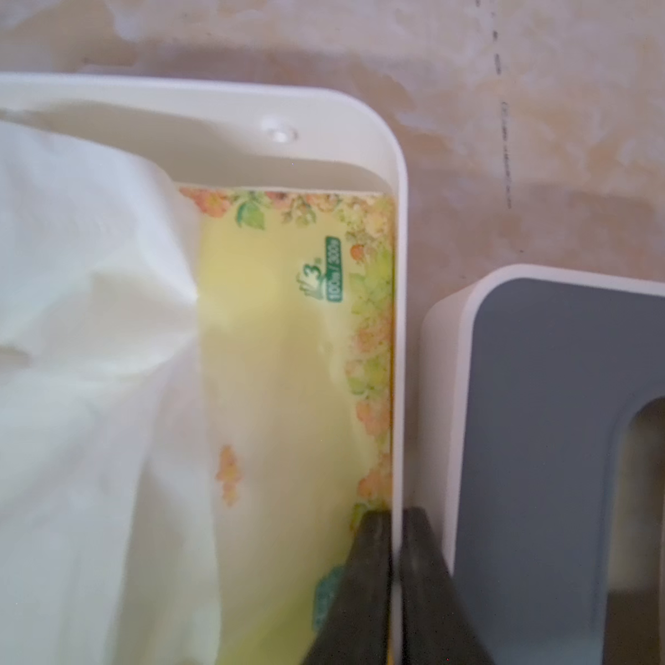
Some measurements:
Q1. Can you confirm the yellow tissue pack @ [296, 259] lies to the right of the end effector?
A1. No

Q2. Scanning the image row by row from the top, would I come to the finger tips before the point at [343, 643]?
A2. Yes

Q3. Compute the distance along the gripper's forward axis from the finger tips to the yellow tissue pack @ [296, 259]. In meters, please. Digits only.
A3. 0.026

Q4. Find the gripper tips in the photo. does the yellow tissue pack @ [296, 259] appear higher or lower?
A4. Higher

